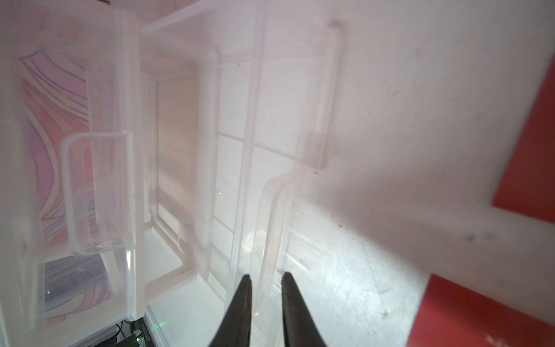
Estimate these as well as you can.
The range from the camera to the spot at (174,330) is 322 millimetres.
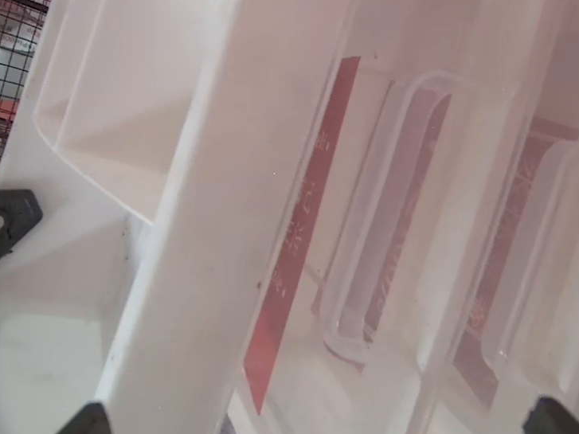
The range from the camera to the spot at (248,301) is 114 millimetres.
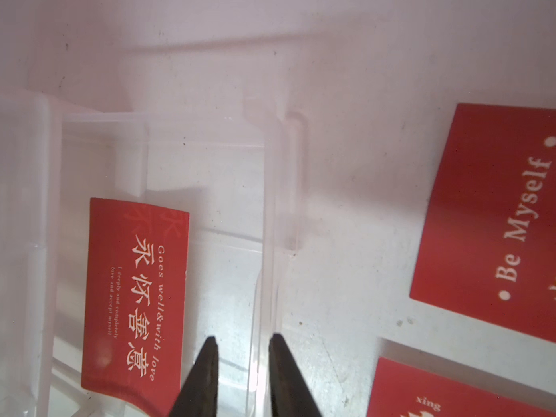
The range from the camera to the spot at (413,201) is 149 millimetres.
